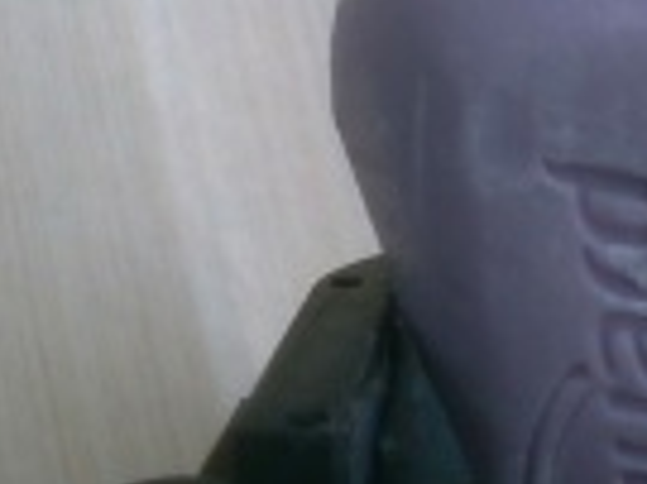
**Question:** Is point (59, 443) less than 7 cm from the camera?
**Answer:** no

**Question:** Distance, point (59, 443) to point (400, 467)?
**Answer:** approx. 9.3 cm

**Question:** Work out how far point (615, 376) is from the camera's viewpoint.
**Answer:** approx. 7.3 cm

